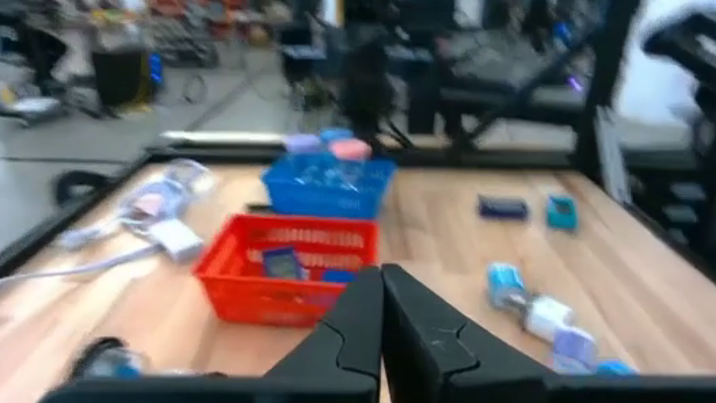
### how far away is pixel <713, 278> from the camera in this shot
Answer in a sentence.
It's 0.47 m away.

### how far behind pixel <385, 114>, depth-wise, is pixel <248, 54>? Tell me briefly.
Looks like 4.32 m.

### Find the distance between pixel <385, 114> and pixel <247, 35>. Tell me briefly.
About 4.77 m, straight-line.

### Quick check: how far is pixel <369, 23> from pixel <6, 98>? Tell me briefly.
Looks like 4.53 m.

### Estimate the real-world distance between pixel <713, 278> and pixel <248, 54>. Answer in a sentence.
The distance is about 5.15 m.

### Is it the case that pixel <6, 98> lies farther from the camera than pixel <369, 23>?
Yes

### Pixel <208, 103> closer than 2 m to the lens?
No

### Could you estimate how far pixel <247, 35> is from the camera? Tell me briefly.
Approximately 4.94 m.

